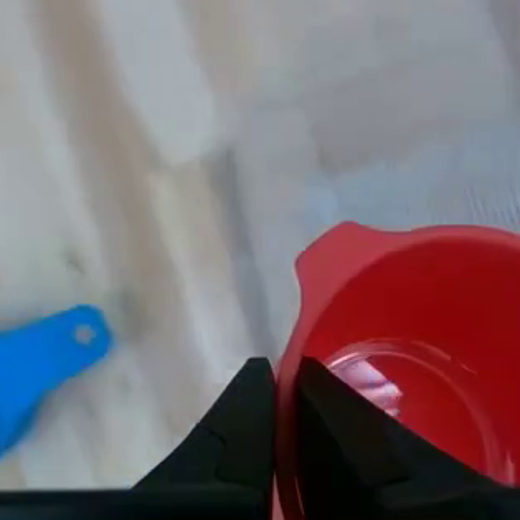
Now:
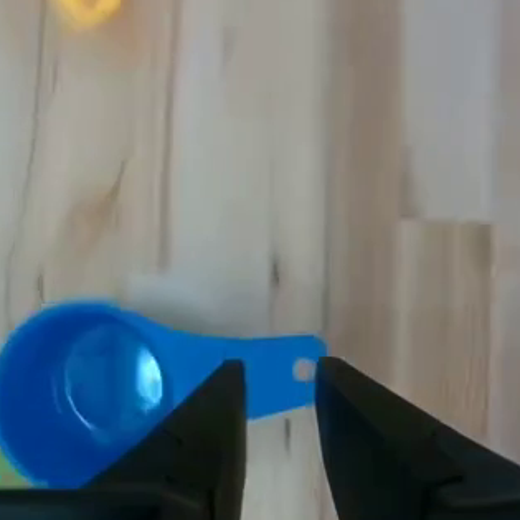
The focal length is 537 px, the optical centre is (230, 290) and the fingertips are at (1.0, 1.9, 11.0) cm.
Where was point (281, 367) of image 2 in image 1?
[65, 336]
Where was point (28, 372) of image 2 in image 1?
out of view
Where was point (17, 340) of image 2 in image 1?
out of view
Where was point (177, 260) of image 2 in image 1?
out of view
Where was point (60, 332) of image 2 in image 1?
out of view
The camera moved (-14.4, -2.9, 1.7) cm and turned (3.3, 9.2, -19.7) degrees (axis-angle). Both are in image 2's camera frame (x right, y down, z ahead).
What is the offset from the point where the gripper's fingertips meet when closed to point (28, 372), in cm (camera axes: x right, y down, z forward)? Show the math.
Same point in image 1: out of view, so can't triangulate
Depth ≈ 23.2 cm
Right of the camera = (x - centre x) × depth / focal length = (28 - 230) × 23.2 / 537 = -8.7 cm
Down from the camera = (y - centre y) × depth / focal length = (372 - 290) × 23.2 / 537 = 3.5 cm
Offset = (right, down, depth) - fingertips = (-8.7, 3.5, 23.2) - (1.0, 1.9, 11.0) = (-9.7, 1.6, 12.2) cm
Is that point where the fingertips would close? no
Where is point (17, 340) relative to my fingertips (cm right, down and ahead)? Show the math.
Same point in image 1: out of view, so can't triangulate
Depth ≈ 22.1 cm
Right of the camera = (x - centre x) × depth / focal length = (17 - 230) × 22.1 / 537 = -8.8 cm
Down from the camera = (y - centre y) × depth / focal length = (340 - 290) × 22.1 / 537 = 2.1 cm
Offset = (right, down, depth) - fingertips = (-8.8, 2.1, 22.1) - (1.0, 1.9, 11.0) = (-9.8, 0.2, 11.1) cm
Is that point where the fingertips would close? no
